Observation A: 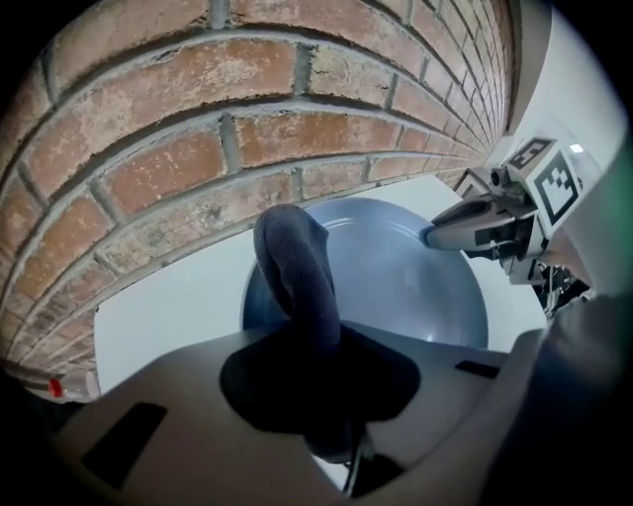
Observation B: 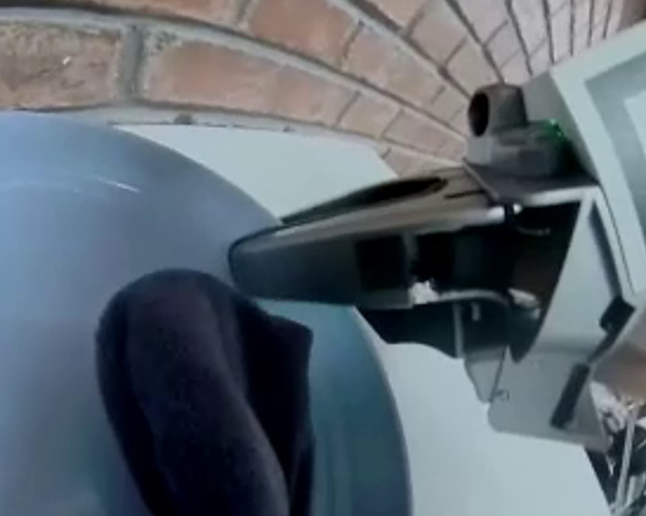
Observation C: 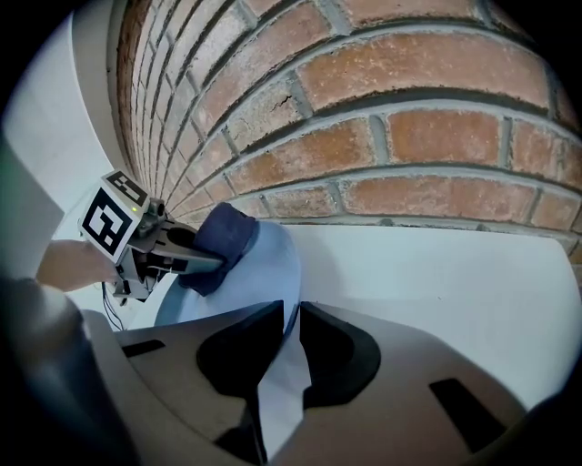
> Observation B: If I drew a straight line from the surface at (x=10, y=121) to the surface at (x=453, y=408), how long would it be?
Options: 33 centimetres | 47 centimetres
33 centimetres
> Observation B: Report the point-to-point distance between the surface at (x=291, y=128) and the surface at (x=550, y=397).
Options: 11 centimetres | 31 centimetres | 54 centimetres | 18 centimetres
31 centimetres
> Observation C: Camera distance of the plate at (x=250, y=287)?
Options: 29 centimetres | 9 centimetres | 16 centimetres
16 centimetres
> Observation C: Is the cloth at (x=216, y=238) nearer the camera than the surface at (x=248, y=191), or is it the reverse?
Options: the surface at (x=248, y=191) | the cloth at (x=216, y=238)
the cloth at (x=216, y=238)
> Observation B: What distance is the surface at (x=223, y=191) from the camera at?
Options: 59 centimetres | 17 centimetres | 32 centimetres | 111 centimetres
17 centimetres
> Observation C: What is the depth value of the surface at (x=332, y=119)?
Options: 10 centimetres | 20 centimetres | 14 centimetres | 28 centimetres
10 centimetres
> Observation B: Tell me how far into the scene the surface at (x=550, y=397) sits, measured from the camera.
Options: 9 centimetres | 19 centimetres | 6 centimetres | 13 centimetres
13 centimetres
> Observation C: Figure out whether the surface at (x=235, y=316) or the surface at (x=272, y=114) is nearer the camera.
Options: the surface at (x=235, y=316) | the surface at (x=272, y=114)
the surface at (x=235, y=316)
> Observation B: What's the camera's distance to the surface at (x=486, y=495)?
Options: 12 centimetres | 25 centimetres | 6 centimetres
25 centimetres
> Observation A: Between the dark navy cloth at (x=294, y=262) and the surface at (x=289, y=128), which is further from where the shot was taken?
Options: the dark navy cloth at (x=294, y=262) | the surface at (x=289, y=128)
the surface at (x=289, y=128)
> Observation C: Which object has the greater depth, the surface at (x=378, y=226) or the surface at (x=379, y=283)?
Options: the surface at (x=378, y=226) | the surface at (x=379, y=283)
the surface at (x=378, y=226)
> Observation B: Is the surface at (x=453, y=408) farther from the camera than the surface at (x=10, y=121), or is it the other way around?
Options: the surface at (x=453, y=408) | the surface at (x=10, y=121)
the surface at (x=453, y=408)
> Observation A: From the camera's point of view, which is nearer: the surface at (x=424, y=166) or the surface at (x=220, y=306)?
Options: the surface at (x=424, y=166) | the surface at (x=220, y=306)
the surface at (x=220, y=306)
